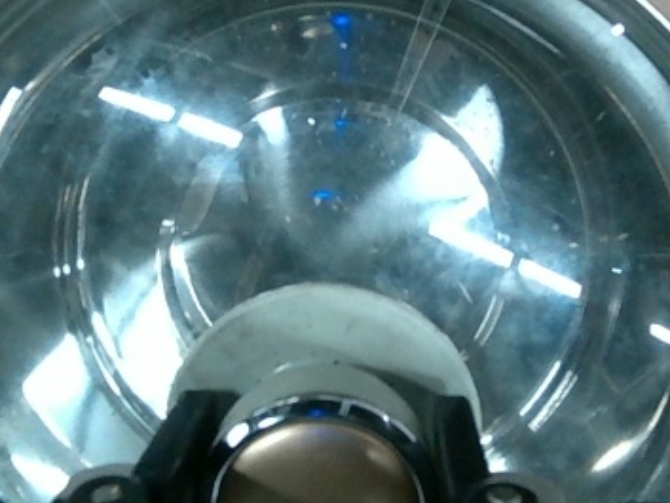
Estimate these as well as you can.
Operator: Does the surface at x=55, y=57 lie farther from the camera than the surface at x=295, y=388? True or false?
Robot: true
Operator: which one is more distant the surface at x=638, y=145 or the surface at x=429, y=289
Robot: the surface at x=429, y=289
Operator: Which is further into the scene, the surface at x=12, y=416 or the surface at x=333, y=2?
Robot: the surface at x=12, y=416
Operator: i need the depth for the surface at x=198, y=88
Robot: 21.2 centimetres
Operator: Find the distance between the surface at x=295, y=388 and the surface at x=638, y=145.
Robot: 11.6 centimetres
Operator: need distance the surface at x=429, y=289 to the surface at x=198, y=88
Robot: 10.5 centimetres
